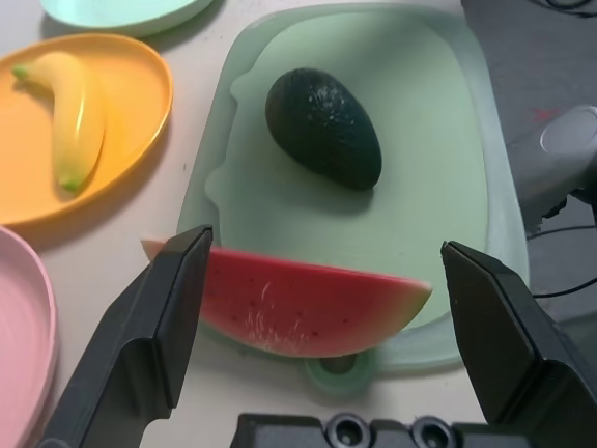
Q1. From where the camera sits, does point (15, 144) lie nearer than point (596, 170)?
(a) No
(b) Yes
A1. (b)

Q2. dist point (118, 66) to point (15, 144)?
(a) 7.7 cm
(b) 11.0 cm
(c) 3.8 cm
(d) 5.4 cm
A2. (b)

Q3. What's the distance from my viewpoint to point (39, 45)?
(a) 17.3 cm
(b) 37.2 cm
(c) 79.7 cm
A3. (b)

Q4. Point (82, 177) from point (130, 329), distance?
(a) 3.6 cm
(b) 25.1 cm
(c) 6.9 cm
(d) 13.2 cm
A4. (b)

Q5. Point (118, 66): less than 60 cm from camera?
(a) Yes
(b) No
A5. (a)

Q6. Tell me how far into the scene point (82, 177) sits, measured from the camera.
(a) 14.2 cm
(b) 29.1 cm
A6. (b)

